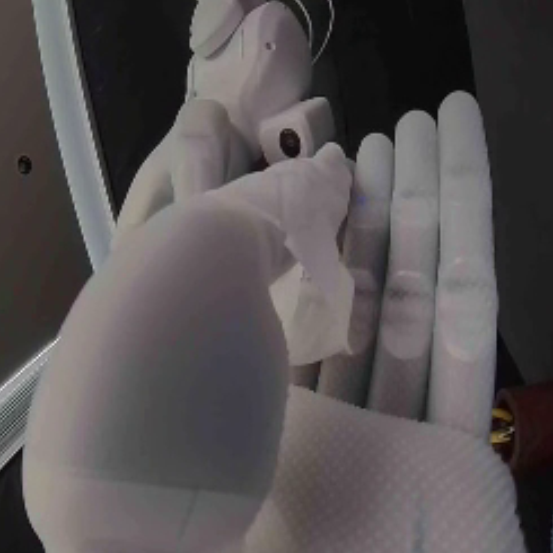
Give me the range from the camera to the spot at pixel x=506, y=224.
45.9 centimetres.

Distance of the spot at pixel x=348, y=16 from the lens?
That's 83.6 centimetres.

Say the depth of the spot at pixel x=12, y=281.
The depth is 112.4 centimetres.

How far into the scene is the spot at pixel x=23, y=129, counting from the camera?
Looks like 110.8 centimetres.

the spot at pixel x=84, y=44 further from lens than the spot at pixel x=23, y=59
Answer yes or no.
yes

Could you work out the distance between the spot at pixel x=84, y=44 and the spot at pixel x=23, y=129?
They're about 50.3 centimetres apart.

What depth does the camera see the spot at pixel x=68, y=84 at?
Roughly 128.0 centimetres from the viewpoint.

